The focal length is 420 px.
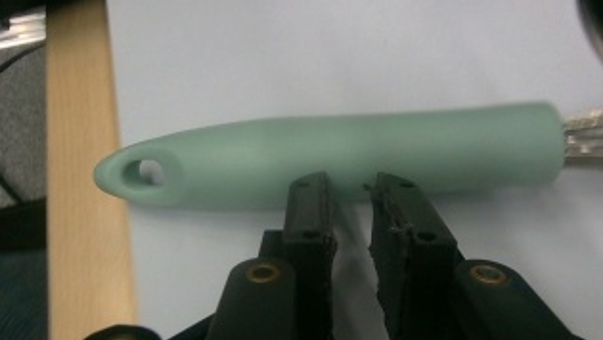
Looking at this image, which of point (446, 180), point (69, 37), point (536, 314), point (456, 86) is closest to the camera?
point (536, 314)

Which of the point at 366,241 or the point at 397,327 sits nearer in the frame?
the point at 397,327

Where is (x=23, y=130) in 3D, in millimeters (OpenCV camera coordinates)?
(-617, -87, 934)

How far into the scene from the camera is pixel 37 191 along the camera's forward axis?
87.4cm

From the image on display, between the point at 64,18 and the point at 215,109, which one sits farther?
the point at 64,18

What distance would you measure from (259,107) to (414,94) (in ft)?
0.179

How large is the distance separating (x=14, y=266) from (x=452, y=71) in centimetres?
20.5

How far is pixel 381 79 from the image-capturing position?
151mm

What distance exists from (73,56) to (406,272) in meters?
0.177

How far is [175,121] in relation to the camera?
14.7 cm

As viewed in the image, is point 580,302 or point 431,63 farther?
point 431,63

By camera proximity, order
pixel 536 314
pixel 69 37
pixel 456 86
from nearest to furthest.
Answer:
pixel 536 314, pixel 456 86, pixel 69 37

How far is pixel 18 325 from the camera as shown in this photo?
0.534 feet

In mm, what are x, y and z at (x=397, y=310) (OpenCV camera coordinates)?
(18, 26, 76)

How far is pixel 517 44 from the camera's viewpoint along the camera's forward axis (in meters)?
0.156

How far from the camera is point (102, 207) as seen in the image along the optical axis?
148mm

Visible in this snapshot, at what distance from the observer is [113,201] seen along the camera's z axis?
5.84 inches

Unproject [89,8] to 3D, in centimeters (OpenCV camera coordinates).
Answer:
(-9.8, -7.5, 19.7)

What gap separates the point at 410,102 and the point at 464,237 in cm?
5.6

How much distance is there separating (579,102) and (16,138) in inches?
42.17

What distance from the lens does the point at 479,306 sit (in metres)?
0.061

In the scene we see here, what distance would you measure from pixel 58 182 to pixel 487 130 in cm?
14.9

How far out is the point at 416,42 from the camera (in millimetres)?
159
